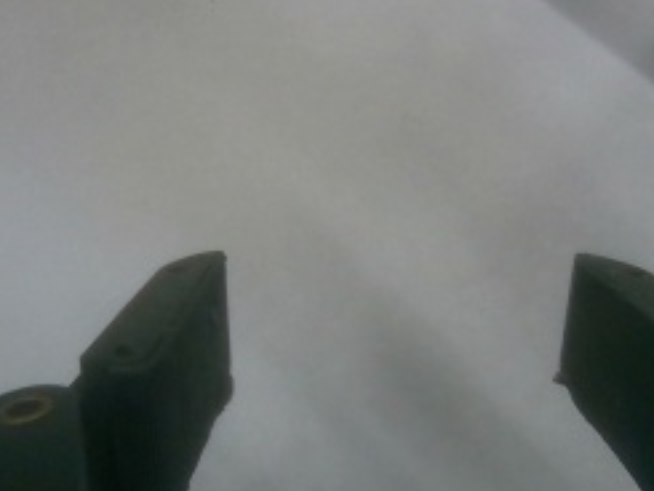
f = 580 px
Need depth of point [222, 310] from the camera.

0.096m

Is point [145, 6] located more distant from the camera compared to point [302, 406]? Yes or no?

yes

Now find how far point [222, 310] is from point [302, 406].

0.058m

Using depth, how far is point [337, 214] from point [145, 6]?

0.094m

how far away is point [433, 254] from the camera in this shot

0.158m

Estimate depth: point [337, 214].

0.162m

